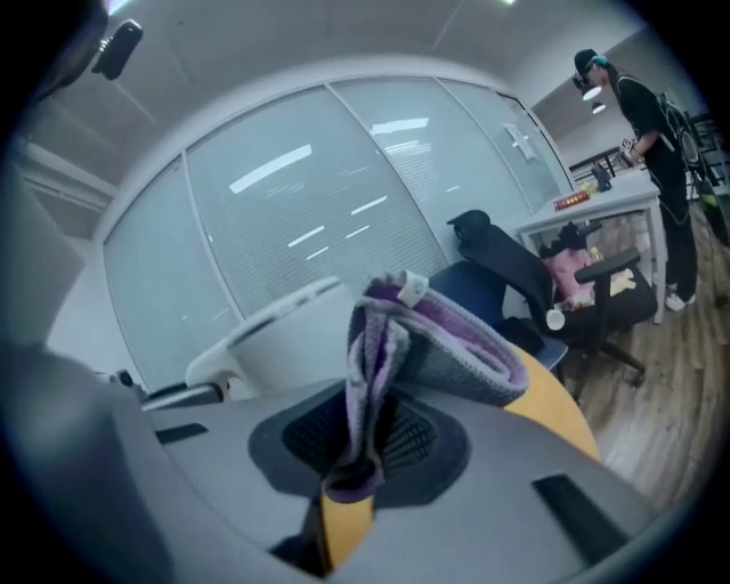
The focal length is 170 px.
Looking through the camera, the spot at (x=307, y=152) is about 77.1 cm away.
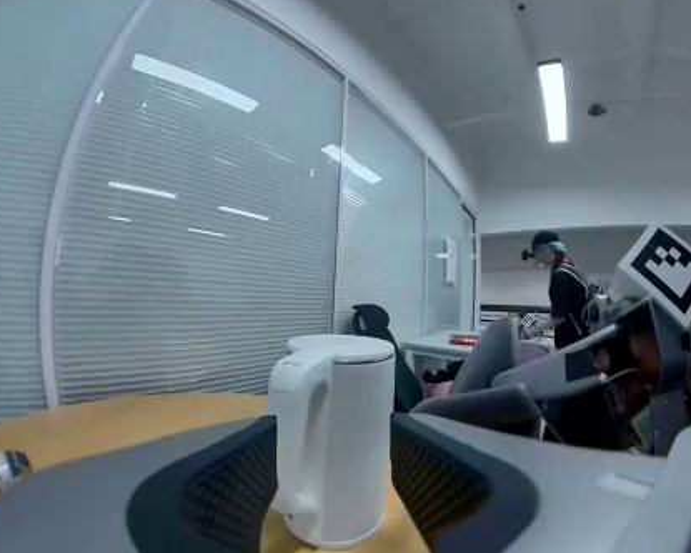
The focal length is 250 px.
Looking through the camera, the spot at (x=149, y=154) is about 63.1 cm away.
